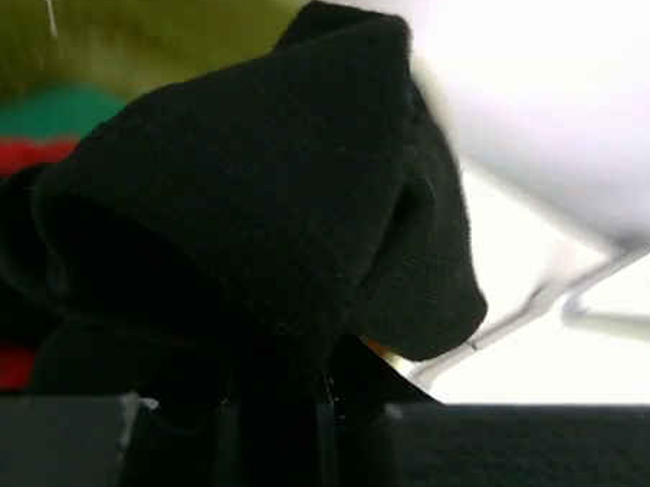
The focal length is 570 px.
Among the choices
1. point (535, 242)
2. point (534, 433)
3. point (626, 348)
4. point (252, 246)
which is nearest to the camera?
point (534, 433)

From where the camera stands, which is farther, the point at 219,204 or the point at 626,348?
the point at 626,348

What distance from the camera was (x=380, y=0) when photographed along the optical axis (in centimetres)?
41.2

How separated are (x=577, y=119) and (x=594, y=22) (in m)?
0.126

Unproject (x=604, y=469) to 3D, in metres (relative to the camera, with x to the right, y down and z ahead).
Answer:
(0.016, 0.013, 0.033)

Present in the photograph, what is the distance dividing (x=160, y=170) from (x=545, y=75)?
0.407 meters

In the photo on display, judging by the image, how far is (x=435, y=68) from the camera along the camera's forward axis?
1.548 feet

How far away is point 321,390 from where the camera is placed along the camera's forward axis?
0.083 metres

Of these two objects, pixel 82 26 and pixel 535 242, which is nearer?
pixel 82 26

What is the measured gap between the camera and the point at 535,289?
58.6cm

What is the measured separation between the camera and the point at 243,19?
33.7 cm

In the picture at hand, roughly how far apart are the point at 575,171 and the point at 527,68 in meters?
0.172

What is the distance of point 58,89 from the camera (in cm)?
37.7

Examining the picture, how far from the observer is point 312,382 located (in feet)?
0.284

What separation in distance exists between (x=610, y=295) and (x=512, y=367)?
0.136 meters

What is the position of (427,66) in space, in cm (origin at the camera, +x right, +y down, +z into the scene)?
(8.6, -14.9, 47.6)

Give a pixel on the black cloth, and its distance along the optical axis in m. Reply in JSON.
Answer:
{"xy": [259, 191], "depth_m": 0.098}

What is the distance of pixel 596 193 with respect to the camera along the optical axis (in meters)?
0.596
